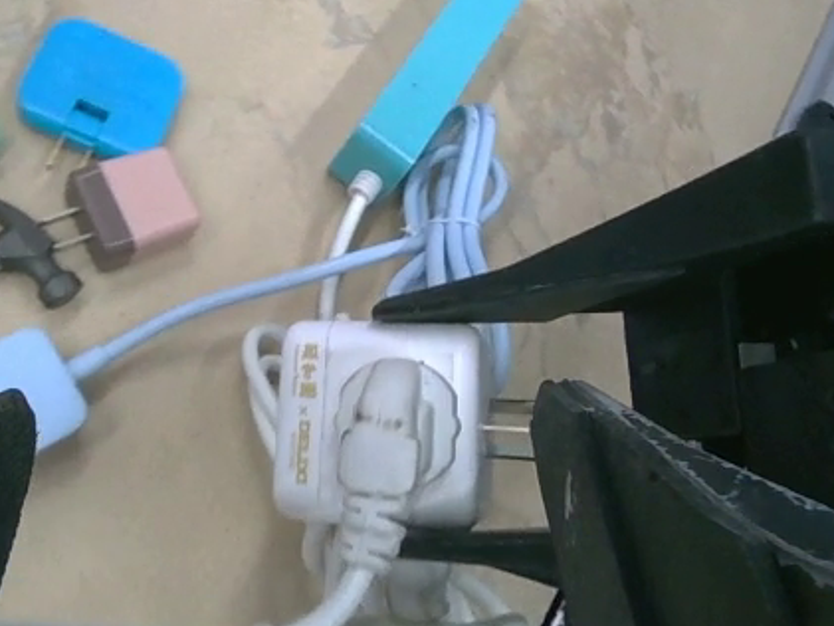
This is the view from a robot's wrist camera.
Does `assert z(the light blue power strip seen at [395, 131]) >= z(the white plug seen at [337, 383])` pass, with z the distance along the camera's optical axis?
yes
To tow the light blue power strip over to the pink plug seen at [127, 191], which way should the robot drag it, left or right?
left
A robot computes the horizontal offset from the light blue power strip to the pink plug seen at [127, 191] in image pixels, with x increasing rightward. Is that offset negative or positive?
negative
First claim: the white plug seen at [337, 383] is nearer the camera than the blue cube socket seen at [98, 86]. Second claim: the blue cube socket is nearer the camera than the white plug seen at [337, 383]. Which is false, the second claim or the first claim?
the second claim
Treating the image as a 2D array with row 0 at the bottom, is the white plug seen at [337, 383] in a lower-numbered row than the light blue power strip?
yes
